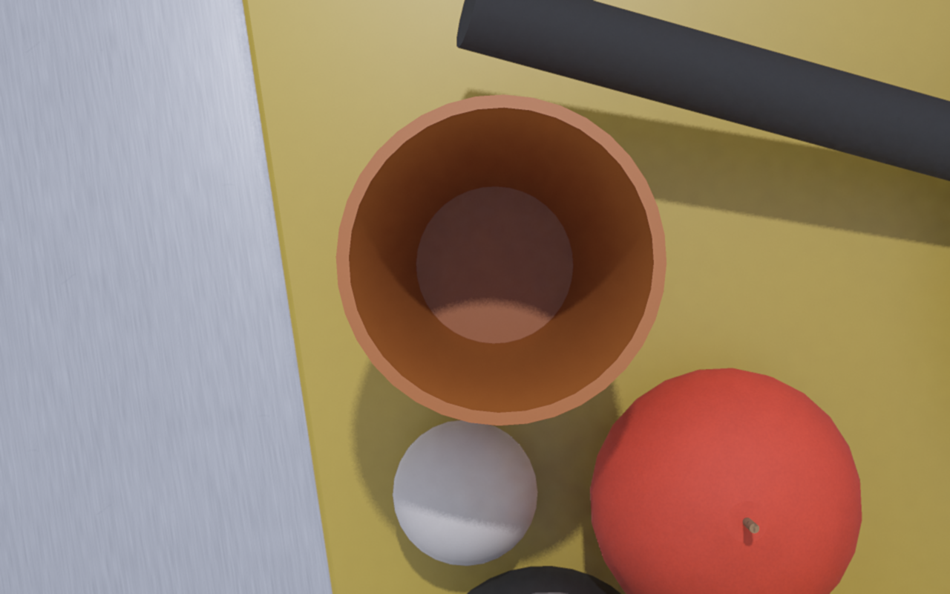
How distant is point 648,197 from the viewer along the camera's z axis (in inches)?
13.69

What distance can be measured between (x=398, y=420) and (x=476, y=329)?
0.123 feet

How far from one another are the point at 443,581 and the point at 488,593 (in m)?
0.025

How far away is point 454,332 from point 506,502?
0.200ft

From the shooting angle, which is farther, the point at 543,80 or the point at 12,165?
the point at 12,165

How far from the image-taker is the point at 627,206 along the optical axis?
1.193 feet

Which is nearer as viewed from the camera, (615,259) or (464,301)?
(615,259)

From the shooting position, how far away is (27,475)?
109.3cm

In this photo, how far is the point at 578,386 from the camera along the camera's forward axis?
353 millimetres

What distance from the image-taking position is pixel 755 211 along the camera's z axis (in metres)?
0.462

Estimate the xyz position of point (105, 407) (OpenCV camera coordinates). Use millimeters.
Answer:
(-272, 81, 1093)

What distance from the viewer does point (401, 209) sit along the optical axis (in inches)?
15.83

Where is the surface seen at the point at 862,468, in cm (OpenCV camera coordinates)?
(12.1, 5.4, 46.2)

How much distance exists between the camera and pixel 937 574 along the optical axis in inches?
18.22

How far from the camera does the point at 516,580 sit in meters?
0.446

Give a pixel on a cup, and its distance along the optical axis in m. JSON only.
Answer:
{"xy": [501, 260], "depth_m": 0.458}

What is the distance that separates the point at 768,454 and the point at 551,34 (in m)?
0.125

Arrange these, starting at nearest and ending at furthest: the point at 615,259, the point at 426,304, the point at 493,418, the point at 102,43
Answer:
the point at 493,418 → the point at 615,259 → the point at 426,304 → the point at 102,43
